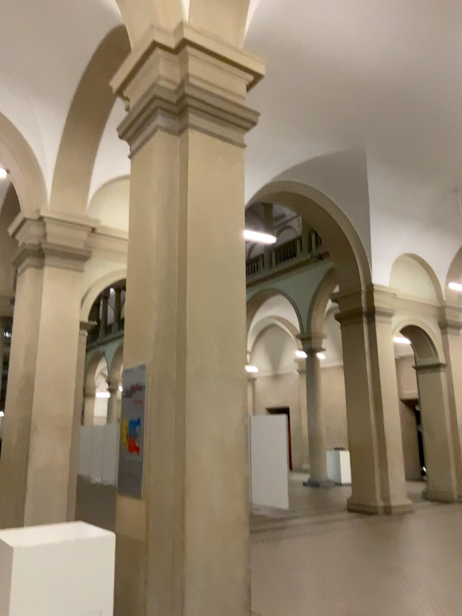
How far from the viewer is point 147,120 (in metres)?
4.27

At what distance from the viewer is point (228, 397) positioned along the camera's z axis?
372 cm

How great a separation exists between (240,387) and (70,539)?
4.92ft

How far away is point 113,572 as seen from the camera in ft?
11.3

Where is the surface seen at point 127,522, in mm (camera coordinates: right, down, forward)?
(-727, 1503, 3582)

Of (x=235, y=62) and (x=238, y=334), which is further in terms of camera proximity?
(x=235, y=62)

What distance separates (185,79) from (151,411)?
2.68 m

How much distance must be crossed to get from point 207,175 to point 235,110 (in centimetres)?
67

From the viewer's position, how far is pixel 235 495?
11.8 ft

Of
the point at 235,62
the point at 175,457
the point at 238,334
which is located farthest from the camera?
the point at 235,62

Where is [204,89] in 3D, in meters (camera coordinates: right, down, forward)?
(-0.22, -1.77, 4.20)

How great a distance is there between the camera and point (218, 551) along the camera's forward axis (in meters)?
3.45

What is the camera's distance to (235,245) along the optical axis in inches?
159

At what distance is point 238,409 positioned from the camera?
374cm

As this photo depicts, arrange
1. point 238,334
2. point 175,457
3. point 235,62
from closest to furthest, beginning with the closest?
point 175,457 → point 238,334 → point 235,62

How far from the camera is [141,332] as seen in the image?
3.88m

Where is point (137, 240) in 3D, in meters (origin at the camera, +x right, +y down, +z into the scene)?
(-0.77, -0.53, 4.16)

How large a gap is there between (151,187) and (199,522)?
254 cm

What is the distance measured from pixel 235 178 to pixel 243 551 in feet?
9.20

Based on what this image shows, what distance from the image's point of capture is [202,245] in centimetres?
391

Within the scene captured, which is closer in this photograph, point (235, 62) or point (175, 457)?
point (175, 457)

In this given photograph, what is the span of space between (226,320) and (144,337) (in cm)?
63
